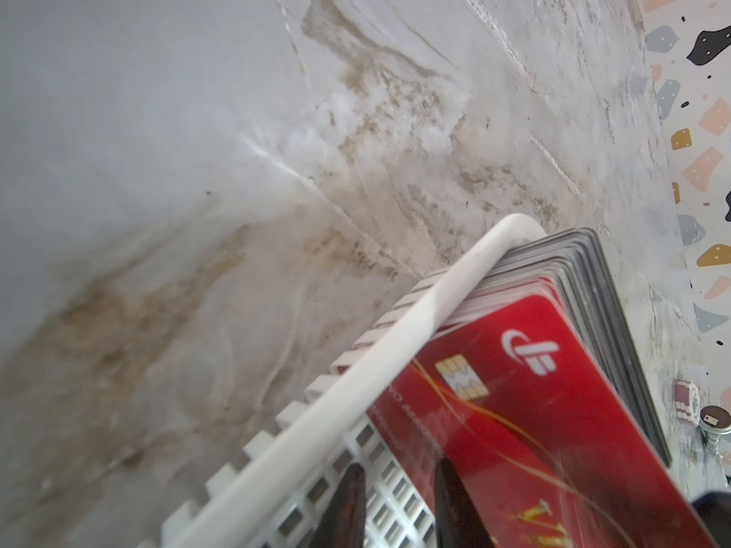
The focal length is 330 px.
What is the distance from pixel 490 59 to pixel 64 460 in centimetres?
20.3

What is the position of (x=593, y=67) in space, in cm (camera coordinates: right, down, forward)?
(17.6, -14.8, 24.4)

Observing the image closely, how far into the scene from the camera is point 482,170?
0.149 metres

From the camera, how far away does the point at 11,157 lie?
69 millimetres

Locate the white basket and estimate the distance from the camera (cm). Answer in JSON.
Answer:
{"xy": [393, 344], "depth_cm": 6.4}

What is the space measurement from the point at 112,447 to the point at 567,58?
29.2 cm

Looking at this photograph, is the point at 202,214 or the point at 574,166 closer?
the point at 202,214

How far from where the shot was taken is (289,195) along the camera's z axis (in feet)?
0.315

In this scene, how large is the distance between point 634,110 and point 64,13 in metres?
0.387

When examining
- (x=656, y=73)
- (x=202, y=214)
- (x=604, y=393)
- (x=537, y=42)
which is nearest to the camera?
(x=604, y=393)

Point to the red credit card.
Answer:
(546, 419)

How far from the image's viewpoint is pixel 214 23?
93mm

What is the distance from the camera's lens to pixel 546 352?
6.3 cm

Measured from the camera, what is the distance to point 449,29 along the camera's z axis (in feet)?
0.488

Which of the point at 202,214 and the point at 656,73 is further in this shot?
the point at 656,73

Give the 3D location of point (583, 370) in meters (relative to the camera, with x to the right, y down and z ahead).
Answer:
(0.044, 0.019, 0.062)

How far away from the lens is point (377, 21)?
0.411 ft

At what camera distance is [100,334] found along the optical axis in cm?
7.1

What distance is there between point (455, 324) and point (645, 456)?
0.151 feet
